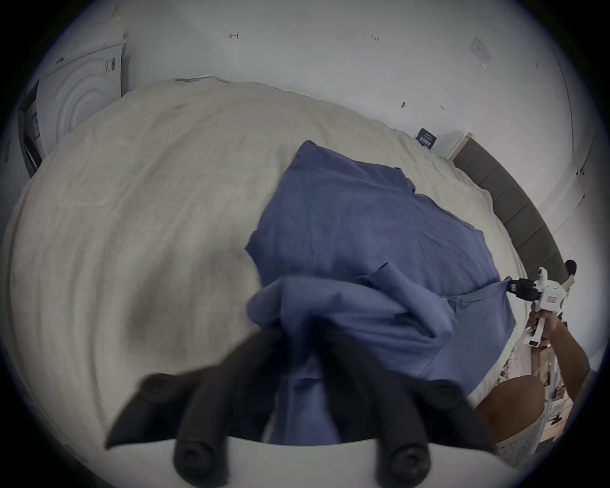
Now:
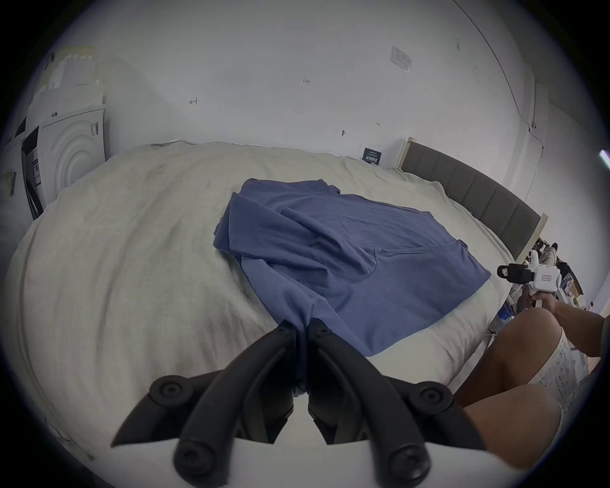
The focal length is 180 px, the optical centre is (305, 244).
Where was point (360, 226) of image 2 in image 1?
[438, 253]
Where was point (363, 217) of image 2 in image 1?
[439, 238]
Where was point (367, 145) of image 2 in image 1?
[425, 125]
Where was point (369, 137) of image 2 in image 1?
[429, 118]
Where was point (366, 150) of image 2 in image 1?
[422, 130]
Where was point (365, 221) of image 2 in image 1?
[441, 245]
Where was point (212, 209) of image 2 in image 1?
[245, 191]
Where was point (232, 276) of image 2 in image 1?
hidden
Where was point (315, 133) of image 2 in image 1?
[373, 96]
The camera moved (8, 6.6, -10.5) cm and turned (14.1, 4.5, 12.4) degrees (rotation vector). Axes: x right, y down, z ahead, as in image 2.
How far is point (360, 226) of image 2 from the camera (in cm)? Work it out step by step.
Same point in image 1: (438, 253)
Lens distortion: too large to triangulate
Estimated depth: about 34.2 cm
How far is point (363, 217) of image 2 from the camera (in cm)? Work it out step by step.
Same point in image 1: (439, 238)
Lens distortion: too large to triangulate
Estimated depth: about 37.6 cm
